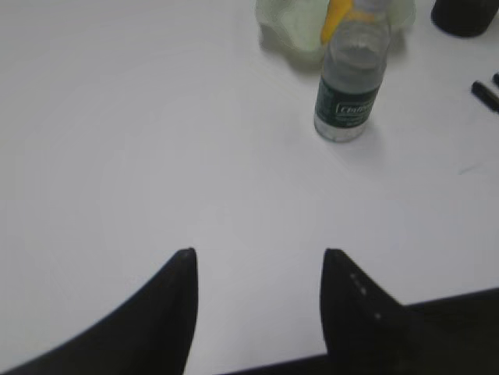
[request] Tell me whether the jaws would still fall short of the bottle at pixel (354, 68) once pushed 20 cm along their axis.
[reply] yes
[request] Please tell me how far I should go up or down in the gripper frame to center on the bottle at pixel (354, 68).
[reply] up: 4.0 cm
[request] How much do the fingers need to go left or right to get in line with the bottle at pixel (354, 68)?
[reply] right: 9.1 cm
